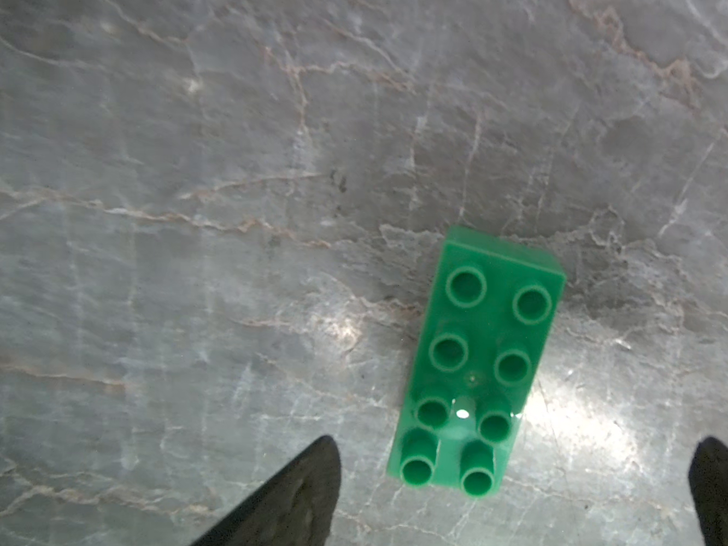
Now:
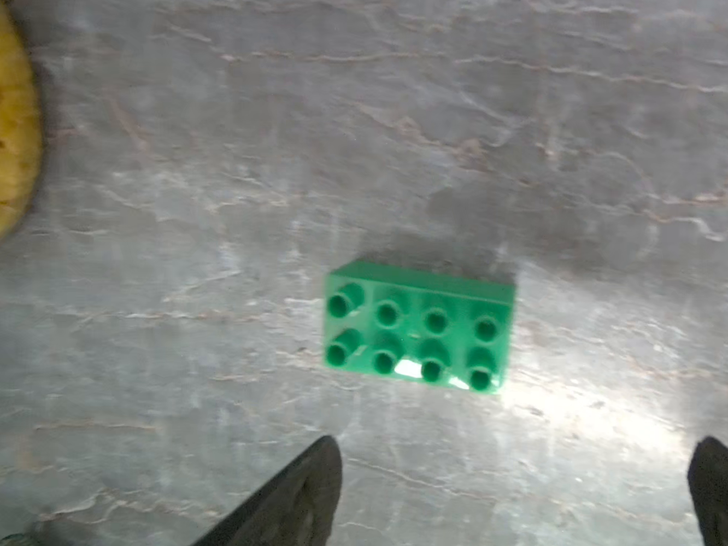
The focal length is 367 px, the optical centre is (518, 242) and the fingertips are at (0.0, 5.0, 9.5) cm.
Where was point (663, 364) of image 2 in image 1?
out of view
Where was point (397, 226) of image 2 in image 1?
[560, 154]
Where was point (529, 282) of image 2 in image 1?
[699, 253]
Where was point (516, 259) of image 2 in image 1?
[693, 223]
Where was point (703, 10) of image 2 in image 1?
out of view
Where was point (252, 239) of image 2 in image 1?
[349, 130]
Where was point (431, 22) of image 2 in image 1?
out of view
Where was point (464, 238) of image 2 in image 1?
[640, 186]
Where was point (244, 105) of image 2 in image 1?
out of view
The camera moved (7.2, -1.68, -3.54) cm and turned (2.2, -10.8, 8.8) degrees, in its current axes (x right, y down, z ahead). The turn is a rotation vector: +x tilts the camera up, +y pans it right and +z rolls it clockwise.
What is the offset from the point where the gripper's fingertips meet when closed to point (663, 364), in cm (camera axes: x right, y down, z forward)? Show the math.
Match in image 1: out of view, so can't triangulate
Depth by eye ≈ 13.9 cm
Right of the camera ≈ 5.5 cm
Down from the camera ≈ 4.3 cm
Offset = (right, down, depth) - fingertips = (5.5, 4.3, 13.9) - (0.0, 5.0, 9.5) = (5.5, -0.7, 4.4) cm
If I closed now, would that point be between the fingertips? no
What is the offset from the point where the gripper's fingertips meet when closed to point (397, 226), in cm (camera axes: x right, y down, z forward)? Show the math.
Match in image 1: (560, 154)
Lens distortion: small
Corrected for the turn = (560, 154) rotated by (-2.2, 10.8, -8.8) degrees = (618, 155)
Parallax in x = 618 - 397 = 221 px
Pixels from centre = 618 - 518 = 100 px
Depth = (focal length * move right - pixels from centre * move ahead) / parallax = (367 * 7.2 - 100 * (-3.54)) / 221 = (2642.4 - (-354)) / 221 = 2996.4 / 221 = 13.6 cm
Right of the camera = (x - centre x) * depth / focal length = (397 - 518) * 13.6 / 367 = -4.5 cm
Down from the camera = (y - centre y) * depth / focal length = (226 - 242) * 13.6 / 367 = -0.6 cm
Offset = (right, down, depth) - fingertips = (-4.5, -0.6, 13.6) - (0.0, 5.0, 9.5) = (-4.5, -5.6, 4.1) cm
If I closed now, would that point be between the fingertips? no
